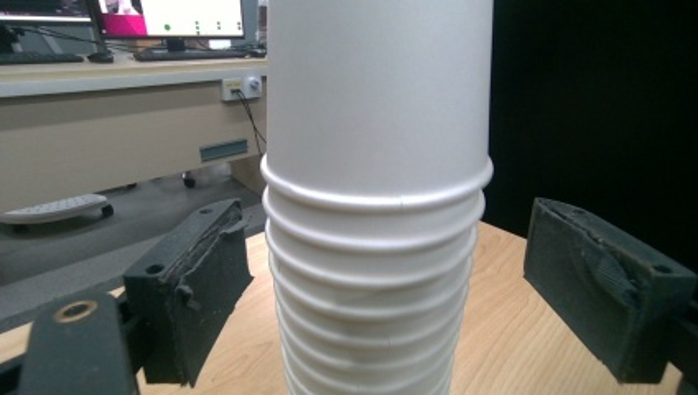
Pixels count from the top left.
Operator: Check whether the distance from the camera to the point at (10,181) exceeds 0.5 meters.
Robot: Yep
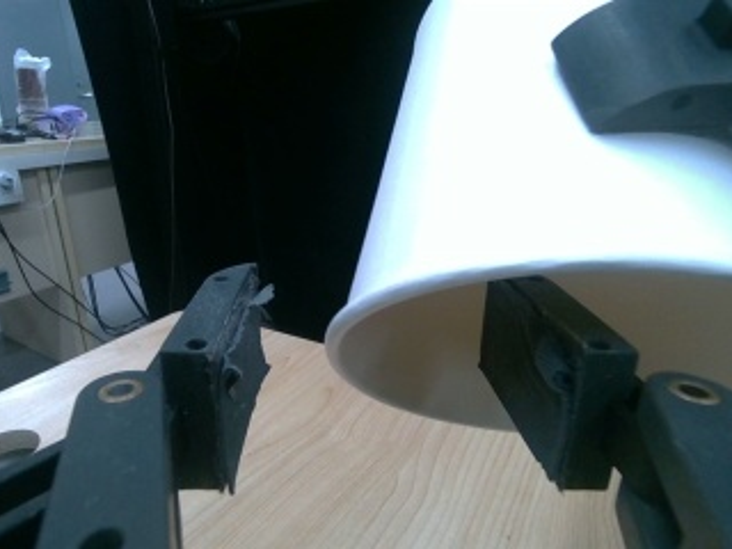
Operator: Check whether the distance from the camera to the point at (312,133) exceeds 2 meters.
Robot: Nope
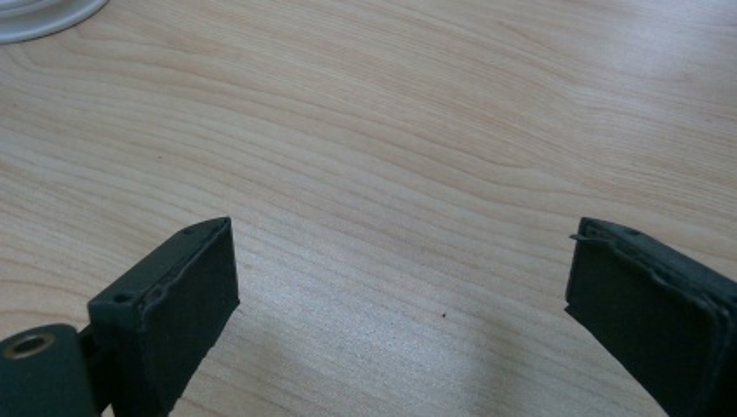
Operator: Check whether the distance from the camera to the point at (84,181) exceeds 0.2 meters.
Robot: Nope
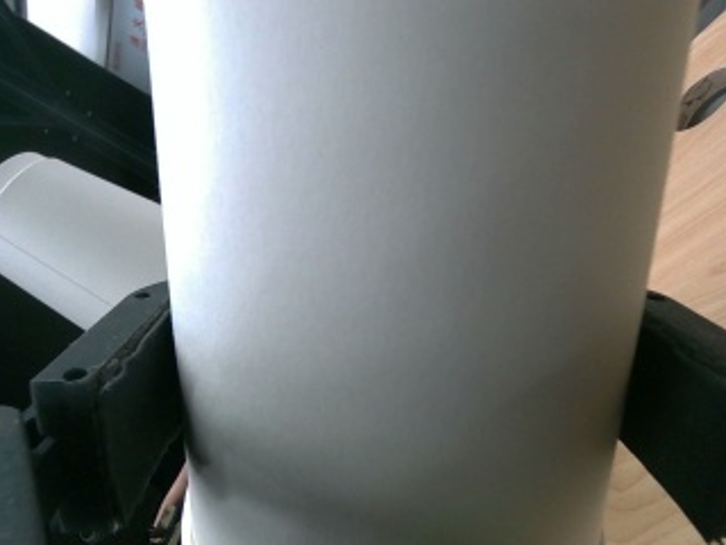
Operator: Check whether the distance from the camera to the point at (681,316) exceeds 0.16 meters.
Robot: Nope
